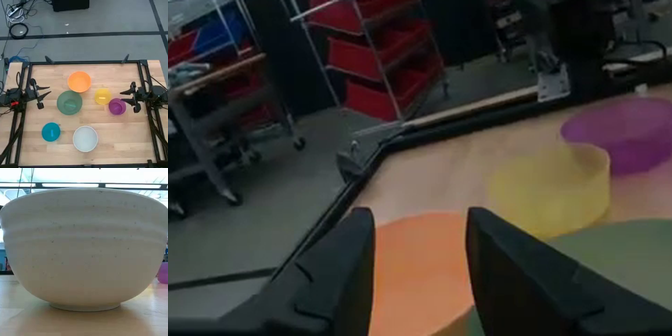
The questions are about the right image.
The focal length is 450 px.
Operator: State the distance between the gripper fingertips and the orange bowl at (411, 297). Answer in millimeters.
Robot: About 316 mm.
